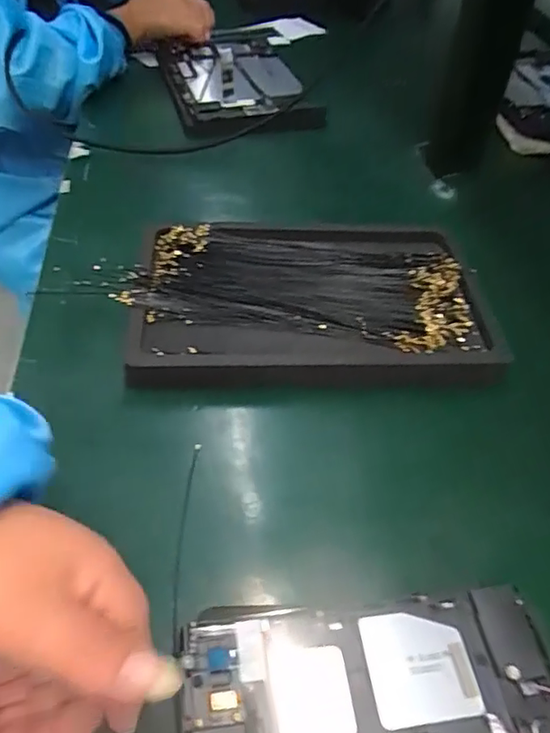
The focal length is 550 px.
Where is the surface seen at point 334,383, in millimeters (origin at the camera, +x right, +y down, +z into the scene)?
(39, 11, 361)

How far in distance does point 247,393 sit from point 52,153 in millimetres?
581

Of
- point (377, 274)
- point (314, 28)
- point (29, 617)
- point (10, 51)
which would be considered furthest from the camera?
point (314, 28)

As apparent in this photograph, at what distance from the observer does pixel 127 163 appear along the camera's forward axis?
0.53 meters

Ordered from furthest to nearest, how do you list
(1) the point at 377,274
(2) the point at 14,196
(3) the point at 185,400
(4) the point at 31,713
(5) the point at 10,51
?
(2) the point at 14,196 → (5) the point at 10,51 → (1) the point at 377,274 → (3) the point at 185,400 → (4) the point at 31,713

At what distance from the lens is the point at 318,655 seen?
229 millimetres

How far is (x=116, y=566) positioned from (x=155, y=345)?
6.69 inches

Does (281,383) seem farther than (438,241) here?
No

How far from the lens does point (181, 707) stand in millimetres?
214

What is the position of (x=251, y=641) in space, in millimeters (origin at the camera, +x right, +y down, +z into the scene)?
(-10, 114, 230)

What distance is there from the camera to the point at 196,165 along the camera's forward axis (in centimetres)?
54.7

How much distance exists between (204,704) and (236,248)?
0.30 metres

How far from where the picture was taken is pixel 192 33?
2.299 feet

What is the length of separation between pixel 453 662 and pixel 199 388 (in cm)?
20.4

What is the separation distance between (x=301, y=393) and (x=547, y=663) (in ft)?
0.65

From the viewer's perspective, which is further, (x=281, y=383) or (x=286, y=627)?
(x=281, y=383)

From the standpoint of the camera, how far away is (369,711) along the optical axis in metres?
0.22

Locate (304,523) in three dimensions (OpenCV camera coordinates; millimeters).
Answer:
(30, 158, 559)

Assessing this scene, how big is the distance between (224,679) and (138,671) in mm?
50

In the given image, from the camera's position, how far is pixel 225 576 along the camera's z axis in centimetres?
27.6

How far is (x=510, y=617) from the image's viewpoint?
0.784 feet

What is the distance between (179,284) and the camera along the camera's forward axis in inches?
15.43

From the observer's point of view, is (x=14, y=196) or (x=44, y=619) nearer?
(x=44, y=619)
